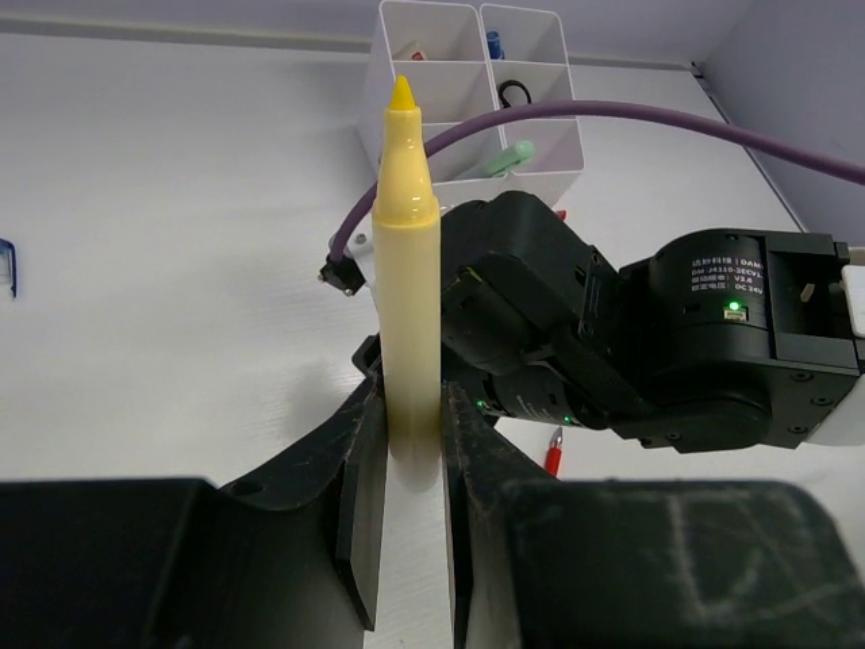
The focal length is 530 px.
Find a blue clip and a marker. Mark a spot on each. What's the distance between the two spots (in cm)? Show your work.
Blue clip: pixel (7, 249), depth ≈ 38.2 cm
Marker: pixel (407, 222), depth ≈ 10.6 cm
Offset in the image plane ≈ 31.0 cm
Depth offset = 38.2 - 10.6 = 27.6 cm
Distance = √(offset in the image plane² + depth offset²) = √(31.0² + 27.6²) = 41.5 cm
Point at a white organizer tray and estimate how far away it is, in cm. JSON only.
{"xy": [454, 84], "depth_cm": 48.4}
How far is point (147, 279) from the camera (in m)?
0.41
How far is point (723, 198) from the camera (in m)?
0.70
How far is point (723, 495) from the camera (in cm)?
3.5
